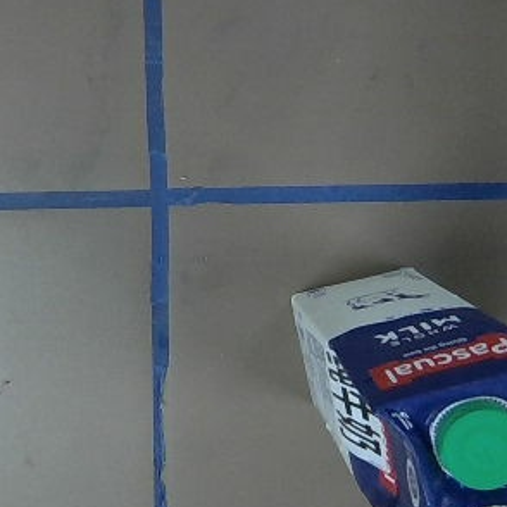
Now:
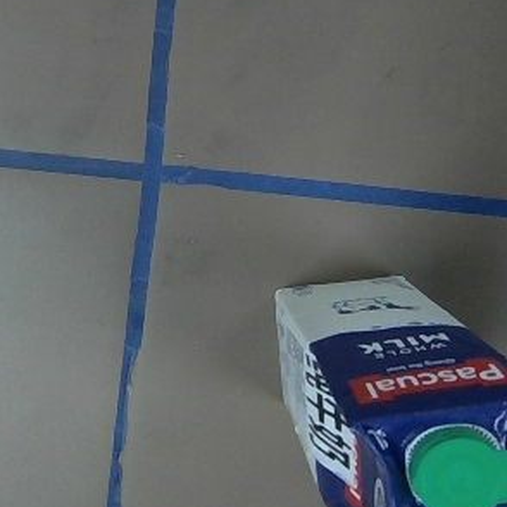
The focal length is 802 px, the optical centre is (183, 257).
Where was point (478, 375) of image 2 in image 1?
[490, 349]
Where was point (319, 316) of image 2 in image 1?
[335, 314]
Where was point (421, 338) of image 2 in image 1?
[433, 323]
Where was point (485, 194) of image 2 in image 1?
[481, 179]
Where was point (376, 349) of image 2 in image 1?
[392, 337]
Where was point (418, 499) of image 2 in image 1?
[447, 473]
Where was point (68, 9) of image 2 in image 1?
[62, 53]
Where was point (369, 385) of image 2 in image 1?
[389, 372]
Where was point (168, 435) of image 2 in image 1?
[205, 448]
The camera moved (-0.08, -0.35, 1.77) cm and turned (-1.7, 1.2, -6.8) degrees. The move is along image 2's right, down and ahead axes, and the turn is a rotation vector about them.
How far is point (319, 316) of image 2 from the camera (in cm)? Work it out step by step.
Match in image 1: (335, 314)
Lens distortion: small
Without the rotation = (335, 314) rotated by (1.7, -1.2, 6.8) degrees = (311, 307)
Shift in y = 307 − 316 = -9 px, too small to triangulate
Depth ≈ 38.6 cm
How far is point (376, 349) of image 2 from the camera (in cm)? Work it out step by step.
Match in image 1: (392, 337)
Lens distortion: small
Without the rotation = (392, 337) rotated by (1.7, -1.2, 6.8) degrees = (364, 336)
Shift in y = 336 − 349 = -13 px
Pixels from centre = 336 − 257 = 79 px
Depth = (focal length × move down − pixels from centre × move ahead) / shift = (802 × (-0.35) − 79 × 1.77) / (-13) = (-280.7 − 139.83) / (-13) = -420.53 / (-13) = 32.3 cm
